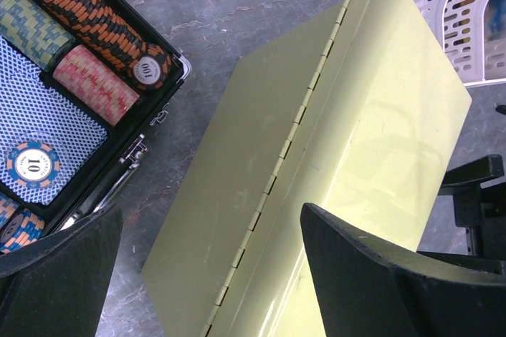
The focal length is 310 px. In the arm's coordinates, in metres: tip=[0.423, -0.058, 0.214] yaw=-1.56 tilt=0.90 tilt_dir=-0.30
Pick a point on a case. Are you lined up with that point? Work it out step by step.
Case: pixel (335, 125)
Going straight down, the gripper lands at: (145, 183)
Offset right in the picture ≈ 0.083 m
Offset up in the picture ≈ 0.045 m
Picture right, in the arm's axes = (cos(yaw), sin(yaw)) = (cos(-1.56), sin(-1.56)) = (0.011, -1.000)
Picture up, in the arm's axes = (-sin(yaw), cos(yaw)) = (1.000, 0.011)
Move = offset right × picture right + offset up × picture up = 0.083 × (0.011, -1.000) + 0.045 × (1.000, 0.011) = (0.046, -0.083) m
New position = tip + move = (0.423, -0.058) + (0.046, -0.083) = (0.469, -0.141) m
Length of the move = √(0.046² + (-0.083)²) = 0.095 m
Lined up (within 0.02 m)? 0.095 ≥ 0.02, so no
